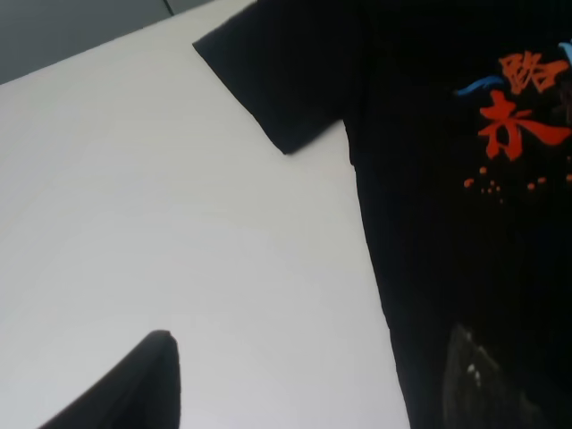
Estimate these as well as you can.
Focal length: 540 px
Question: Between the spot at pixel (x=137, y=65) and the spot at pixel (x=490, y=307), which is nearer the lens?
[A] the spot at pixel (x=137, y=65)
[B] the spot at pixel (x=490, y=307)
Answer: [B] the spot at pixel (x=490, y=307)

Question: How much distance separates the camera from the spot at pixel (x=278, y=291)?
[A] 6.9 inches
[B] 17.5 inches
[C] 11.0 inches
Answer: [B] 17.5 inches

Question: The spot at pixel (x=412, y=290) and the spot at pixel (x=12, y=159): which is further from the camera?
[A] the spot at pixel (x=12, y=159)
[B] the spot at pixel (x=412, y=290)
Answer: [A] the spot at pixel (x=12, y=159)

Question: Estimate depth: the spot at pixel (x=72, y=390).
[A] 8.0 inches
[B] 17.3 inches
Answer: [B] 17.3 inches

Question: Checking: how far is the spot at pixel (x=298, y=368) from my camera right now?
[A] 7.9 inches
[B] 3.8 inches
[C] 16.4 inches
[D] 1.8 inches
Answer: [C] 16.4 inches

